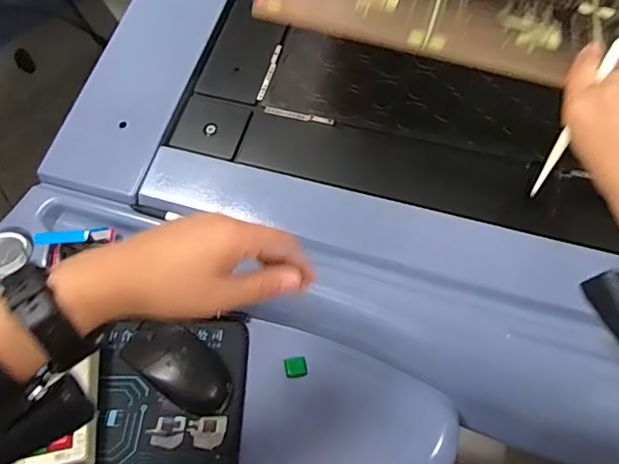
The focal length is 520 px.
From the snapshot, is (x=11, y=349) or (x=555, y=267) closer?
(x=11, y=349)

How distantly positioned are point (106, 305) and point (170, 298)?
3.5 cm

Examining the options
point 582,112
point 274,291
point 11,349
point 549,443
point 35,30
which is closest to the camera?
point 11,349

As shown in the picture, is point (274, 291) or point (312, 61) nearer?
point (274, 291)

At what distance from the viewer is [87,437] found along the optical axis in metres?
0.434

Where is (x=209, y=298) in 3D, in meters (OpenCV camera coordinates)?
(-0.061, 0.040, 0.314)

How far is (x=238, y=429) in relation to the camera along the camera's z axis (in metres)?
0.463

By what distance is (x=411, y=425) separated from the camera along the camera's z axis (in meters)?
0.478

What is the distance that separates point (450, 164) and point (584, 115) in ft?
0.532

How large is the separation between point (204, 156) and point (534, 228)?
0.346 metres

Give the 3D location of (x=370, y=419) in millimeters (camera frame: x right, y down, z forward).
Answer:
(56, 174, 481)

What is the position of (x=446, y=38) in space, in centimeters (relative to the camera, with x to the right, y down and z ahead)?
(12.1, -17.1, 45.8)

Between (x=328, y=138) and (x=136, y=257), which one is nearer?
(x=136, y=257)

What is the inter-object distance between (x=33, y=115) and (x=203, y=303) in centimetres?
98.0

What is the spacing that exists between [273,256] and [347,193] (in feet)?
0.719

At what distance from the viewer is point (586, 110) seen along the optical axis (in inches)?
15.29

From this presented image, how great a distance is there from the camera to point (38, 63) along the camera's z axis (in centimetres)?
105.8

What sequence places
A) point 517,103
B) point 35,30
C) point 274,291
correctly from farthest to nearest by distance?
point 35,30
point 517,103
point 274,291

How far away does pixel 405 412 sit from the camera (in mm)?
484

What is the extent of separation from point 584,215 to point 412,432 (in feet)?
0.842

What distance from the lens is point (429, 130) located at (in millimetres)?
553

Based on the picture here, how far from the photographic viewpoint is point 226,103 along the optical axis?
589 millimetres

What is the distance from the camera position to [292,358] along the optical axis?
0.507 meters
